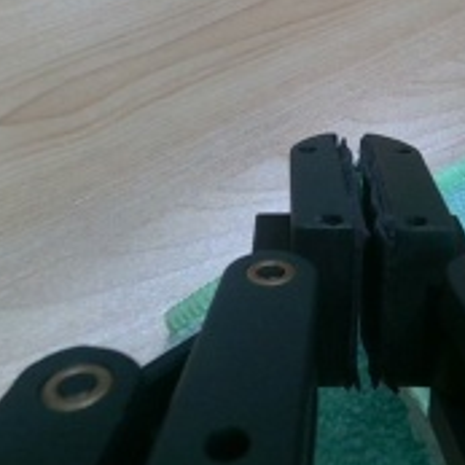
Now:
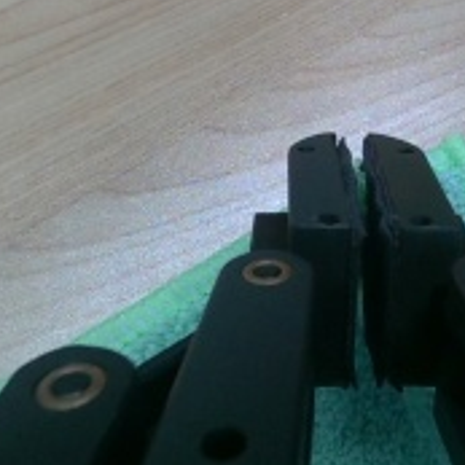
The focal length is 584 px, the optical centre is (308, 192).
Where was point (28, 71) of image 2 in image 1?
[222, 71]
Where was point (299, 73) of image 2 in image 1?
[408, 84]
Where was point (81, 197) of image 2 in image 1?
[264, 159]
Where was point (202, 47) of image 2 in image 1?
[340, 61]
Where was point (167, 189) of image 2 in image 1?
hidden
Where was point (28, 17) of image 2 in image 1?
[219, 34]
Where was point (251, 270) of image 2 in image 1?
on the gripper
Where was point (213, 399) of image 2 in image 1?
on the gripper
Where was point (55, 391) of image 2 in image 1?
on the gripper
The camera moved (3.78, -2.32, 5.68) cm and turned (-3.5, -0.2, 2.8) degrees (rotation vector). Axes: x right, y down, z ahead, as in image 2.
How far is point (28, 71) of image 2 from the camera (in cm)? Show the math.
Same point in image 1: (222, 71)
Lens distortion: small
Corrected for the turn = (222, 71) rotated by (3.5, 0.2, -2.8) degrees = (216, 38)
Parallax in x = 216 - 28 = 188 px
Pixels from centre = 216 - 308 = -92 px
Depth = (focal length × move right - pixels from centre × move ahead) / parallax = (584 × 3.78 - (-92) × 5.68) / 188 = (2207.52 - (-522.56)) / 188 = 2730.08 / 188 = 14.5 cm
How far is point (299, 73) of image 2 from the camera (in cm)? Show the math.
Same point in image 1: (408, 84)
Lens distortion: small
Corrected for the turn = (408, 84) rotated by (3.5, 0.2, -2.8) degrees = (405, 42)
Parallax in x = 405 - 299 = 106 px
Pixels from centre = 405 - 308 = 97 px
Depth = (focal length × move right - pixels from centre × move ahead) / parallax = (584 × 3.78 - 97 × 5.68) / 106 = (2207.52 - 550.96) / 106 = 1656.56 / 106 = 15.6 cm
